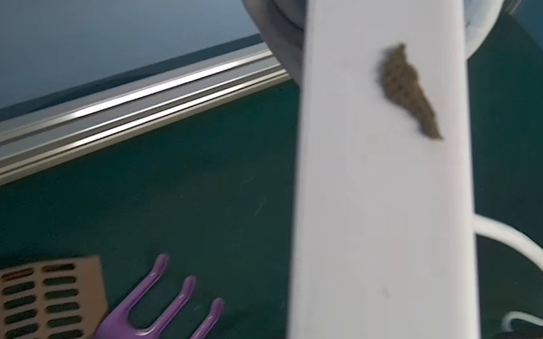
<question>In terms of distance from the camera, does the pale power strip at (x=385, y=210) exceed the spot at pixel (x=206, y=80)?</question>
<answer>No</answer>
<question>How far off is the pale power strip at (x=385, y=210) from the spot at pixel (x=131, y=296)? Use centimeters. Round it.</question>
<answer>Roughly 37 cm in a straight line.</answer>
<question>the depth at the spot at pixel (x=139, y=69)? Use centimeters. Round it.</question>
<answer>About 44 cm.</answer>
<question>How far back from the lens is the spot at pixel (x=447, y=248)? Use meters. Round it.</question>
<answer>I'd say 0.06 m.</answer>
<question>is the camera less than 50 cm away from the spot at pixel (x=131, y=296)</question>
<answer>Yes</answer>
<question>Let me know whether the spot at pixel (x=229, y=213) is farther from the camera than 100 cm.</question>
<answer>No</answer>
